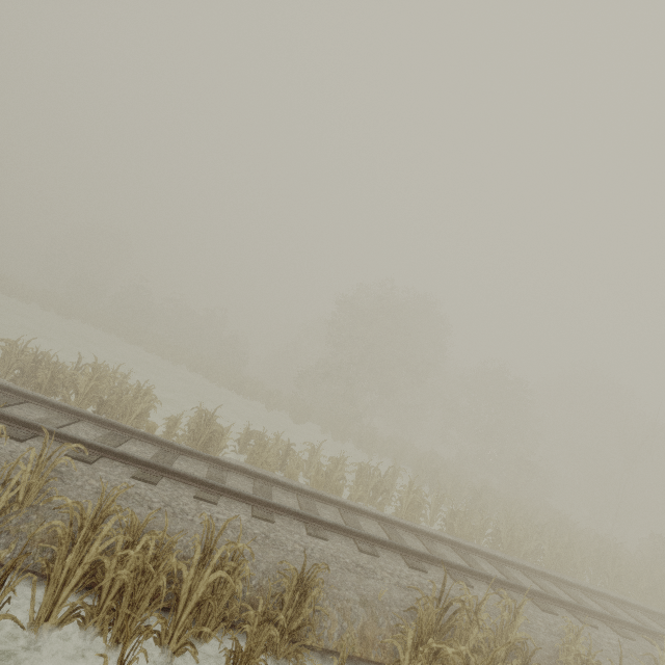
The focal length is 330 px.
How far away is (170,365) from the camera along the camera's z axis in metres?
31.3

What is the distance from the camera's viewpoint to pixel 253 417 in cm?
2273

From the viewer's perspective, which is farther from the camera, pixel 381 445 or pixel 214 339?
pixel 214 339

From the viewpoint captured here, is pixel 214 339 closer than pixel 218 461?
No

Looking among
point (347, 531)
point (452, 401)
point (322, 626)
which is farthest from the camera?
point (452, 401)

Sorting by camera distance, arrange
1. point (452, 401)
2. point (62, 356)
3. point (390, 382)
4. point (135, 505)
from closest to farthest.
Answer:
point (135, 505) < point (62, 356) < point (390, 382) < point (452, 401)

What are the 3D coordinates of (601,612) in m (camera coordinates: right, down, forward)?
(7.06, 7.36, 8.74)

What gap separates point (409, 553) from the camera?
25.7ft

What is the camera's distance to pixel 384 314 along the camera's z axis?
93.6ft

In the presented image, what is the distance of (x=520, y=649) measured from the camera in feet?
18.6

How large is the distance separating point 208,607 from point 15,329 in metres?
24.9

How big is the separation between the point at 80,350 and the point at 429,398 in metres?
31.6

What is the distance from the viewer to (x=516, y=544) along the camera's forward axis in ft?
40.8

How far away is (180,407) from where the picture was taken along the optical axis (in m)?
17.8

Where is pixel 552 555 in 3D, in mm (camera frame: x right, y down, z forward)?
(8510, 8630, 12875)

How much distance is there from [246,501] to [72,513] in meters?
3.72

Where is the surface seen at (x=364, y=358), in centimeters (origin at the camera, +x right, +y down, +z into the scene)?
(267, 223, 2805)

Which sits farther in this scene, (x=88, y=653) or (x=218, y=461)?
(x=218, y=461)
